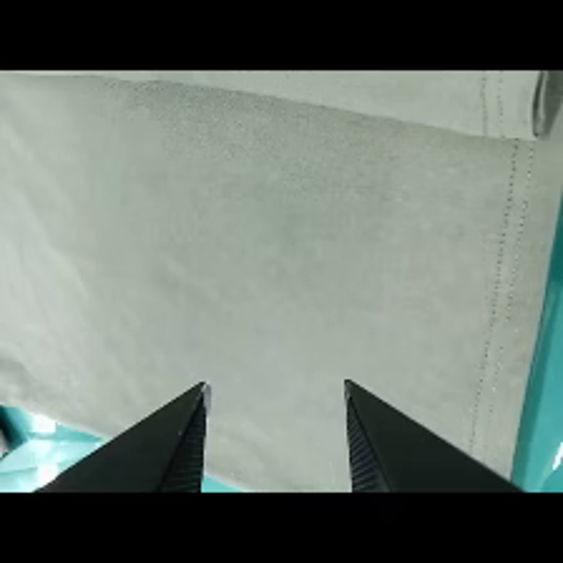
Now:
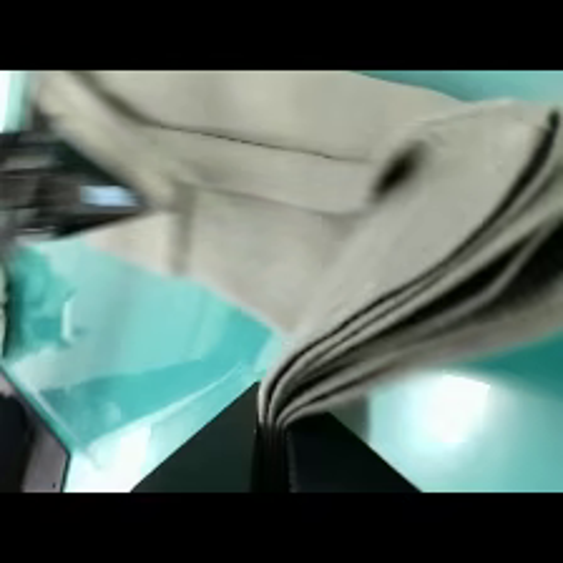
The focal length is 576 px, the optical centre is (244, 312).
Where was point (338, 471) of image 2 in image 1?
on the gripper
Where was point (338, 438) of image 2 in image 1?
on the gripper
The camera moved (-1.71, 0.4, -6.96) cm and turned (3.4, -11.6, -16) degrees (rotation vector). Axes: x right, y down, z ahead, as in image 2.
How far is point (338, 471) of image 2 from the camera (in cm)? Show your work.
In image 1: it moves with the camera, so can't triangulate
Estimated depth ≈ 11.4 cm
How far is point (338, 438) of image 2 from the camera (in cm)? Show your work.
In image 1: it moves with the camera, so can't triangulate
Estimated depth ≈ 12.8 cm
